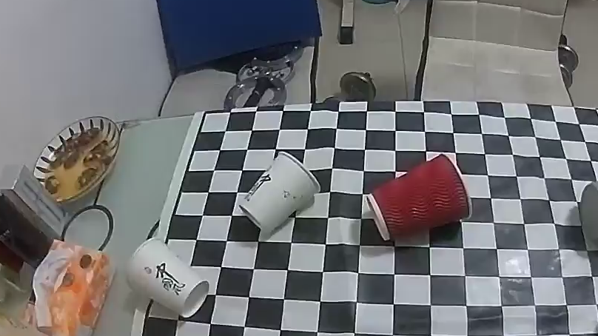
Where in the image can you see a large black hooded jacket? I can't see the large black hooded jacket here.
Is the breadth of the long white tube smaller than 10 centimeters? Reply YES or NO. This photo doesn't show any long white tube.
gripper aperture needed for the white paper cup seen at (278, 193)? Report lengths in cm. 6.4 centimeters
